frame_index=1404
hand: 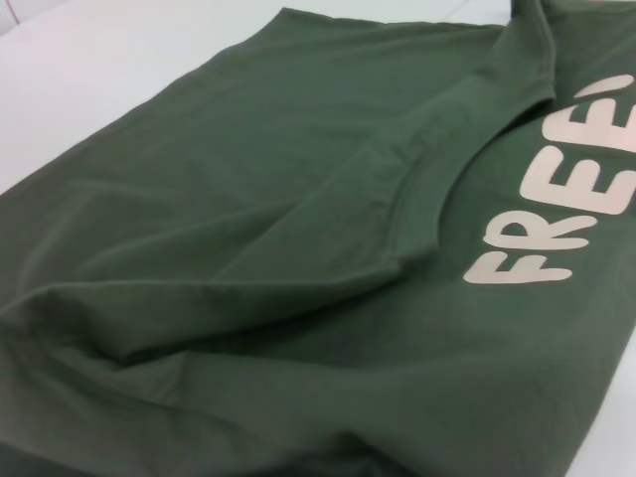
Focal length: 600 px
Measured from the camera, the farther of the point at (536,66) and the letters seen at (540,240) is the point at (536,66).
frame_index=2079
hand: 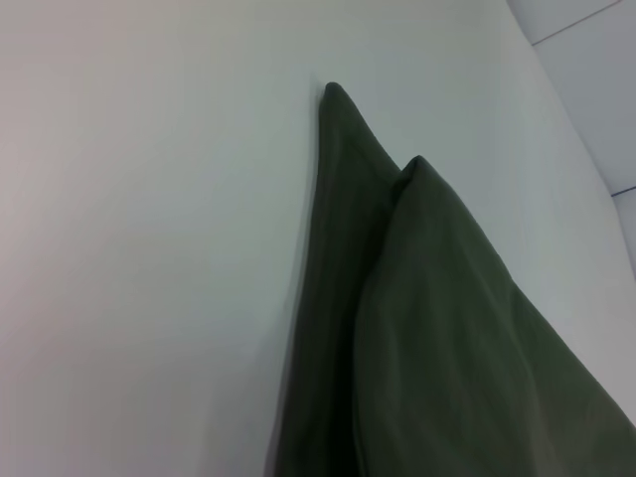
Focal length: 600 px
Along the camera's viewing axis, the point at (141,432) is 15.6 cm out.
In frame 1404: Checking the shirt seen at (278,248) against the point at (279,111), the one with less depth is the shirt seen at (278,248).
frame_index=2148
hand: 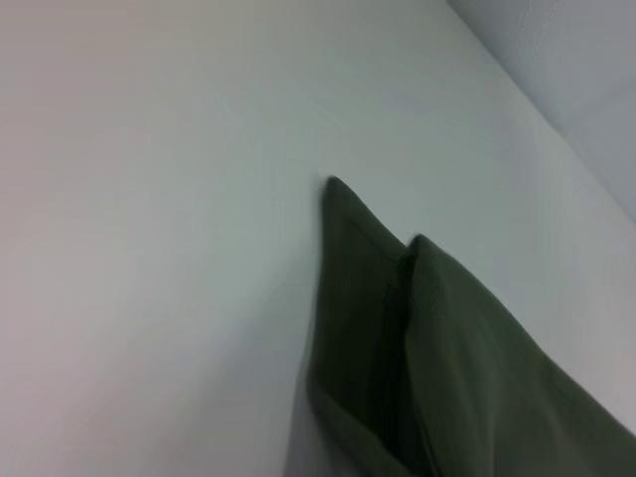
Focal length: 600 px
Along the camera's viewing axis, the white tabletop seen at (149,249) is 22.1 cm out.
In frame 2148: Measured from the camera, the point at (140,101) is 26.2 cm away.
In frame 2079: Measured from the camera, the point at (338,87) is 30.8 cm away.
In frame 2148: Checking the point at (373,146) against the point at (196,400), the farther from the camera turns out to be the point at (373,146).
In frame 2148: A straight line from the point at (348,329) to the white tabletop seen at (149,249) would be 10.7 cm long.
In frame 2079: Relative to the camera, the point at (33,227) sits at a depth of 15.0 cm.
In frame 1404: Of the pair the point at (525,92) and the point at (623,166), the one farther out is the point at (525,92).
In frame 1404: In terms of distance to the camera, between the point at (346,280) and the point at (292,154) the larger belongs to the point at (292,154).
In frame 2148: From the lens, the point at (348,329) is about 28.6 cm away.
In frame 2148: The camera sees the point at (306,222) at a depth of 30.8 cm.
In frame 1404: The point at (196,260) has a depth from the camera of 35.5 cm.
